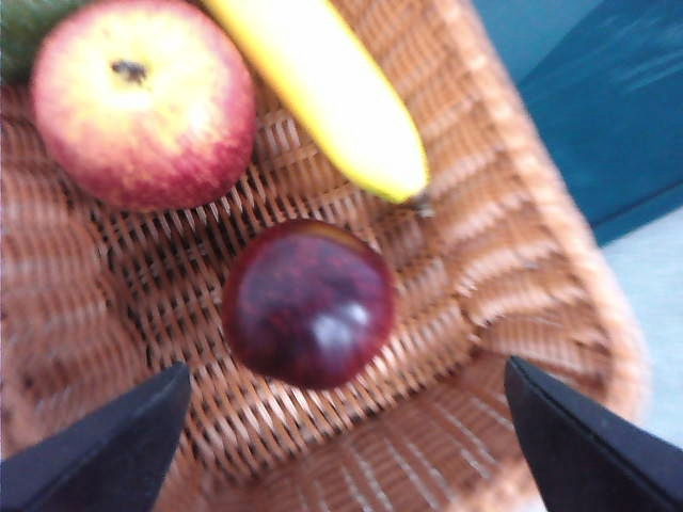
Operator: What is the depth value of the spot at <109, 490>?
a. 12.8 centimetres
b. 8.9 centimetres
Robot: b.
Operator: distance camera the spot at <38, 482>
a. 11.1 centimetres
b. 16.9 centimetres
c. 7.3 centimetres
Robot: c.
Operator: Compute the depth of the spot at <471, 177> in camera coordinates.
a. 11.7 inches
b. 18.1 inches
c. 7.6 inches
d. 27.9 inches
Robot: c.
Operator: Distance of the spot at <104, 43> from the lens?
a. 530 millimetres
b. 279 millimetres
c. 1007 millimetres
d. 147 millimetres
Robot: d.
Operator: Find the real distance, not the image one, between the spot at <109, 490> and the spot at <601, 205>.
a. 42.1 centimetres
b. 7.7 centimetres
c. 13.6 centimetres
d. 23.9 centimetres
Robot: d.
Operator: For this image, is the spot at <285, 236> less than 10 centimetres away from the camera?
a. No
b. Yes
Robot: a.
